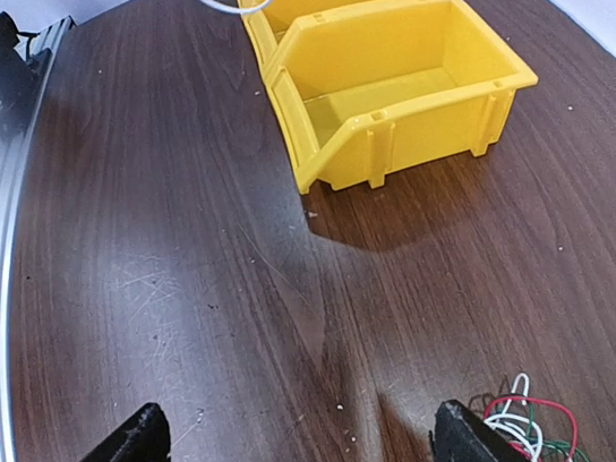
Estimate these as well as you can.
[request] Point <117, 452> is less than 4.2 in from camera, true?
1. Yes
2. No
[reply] 1.
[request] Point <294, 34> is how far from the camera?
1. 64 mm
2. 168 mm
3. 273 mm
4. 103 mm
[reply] 3.
